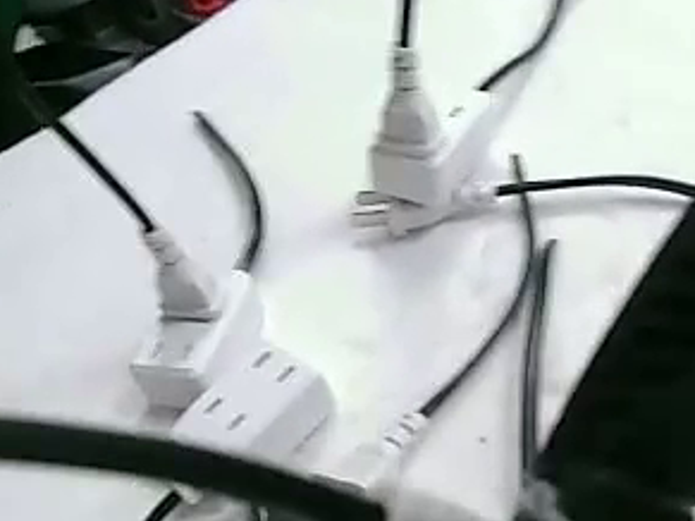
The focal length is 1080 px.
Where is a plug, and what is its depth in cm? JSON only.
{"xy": [187, 352], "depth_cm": 35.7}
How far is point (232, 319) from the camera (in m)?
0.366
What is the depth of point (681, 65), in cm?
41.8
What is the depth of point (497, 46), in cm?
46.3
